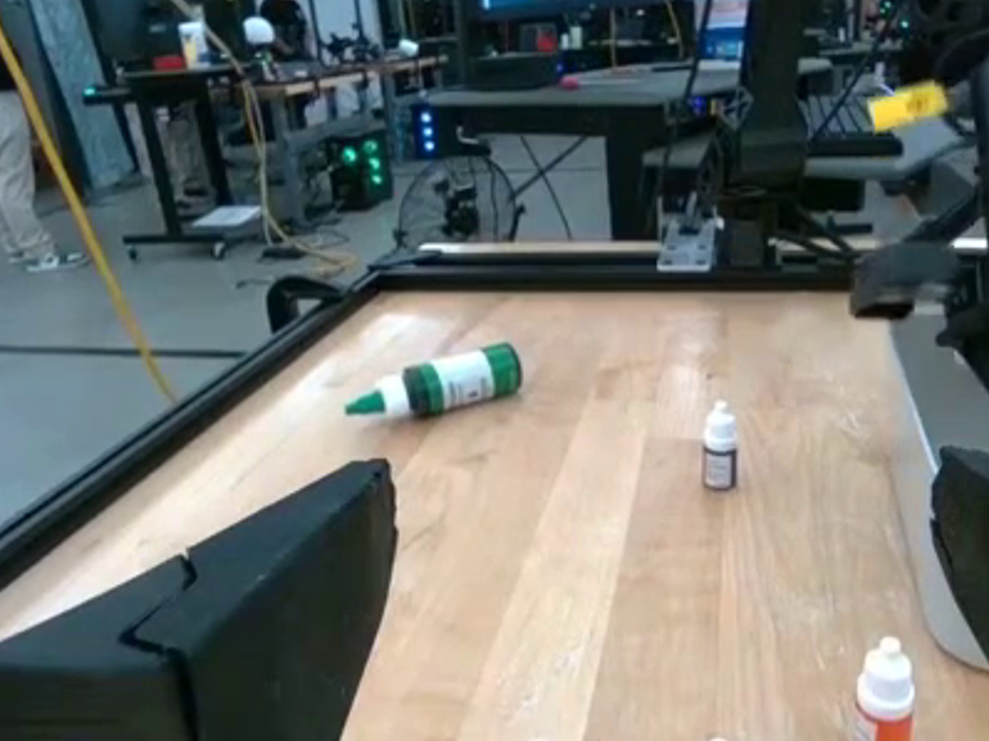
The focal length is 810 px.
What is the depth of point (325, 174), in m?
4.607
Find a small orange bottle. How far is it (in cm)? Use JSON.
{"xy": [883, 705], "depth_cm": 26.0}
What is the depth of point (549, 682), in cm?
31.8
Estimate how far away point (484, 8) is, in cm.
121.0
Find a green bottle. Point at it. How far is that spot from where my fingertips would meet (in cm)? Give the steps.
Where the fingertips would meet: at (658, 472), depth ≈ 11.0 cm
Green bottle: at (454, 382), depth ≈ 54.0 cm
Forward = object depth - fingertip depth = 54.0 - 11.0 = 43.0 cm
Right of the fingertips ≈ -9.7 cm
Down from the fingertips ≈ 1.5 cm
Total distance = √(forward² + right² + down²) = √(43.0² + (-9.7)² + 1.5²) = 44.1 cm
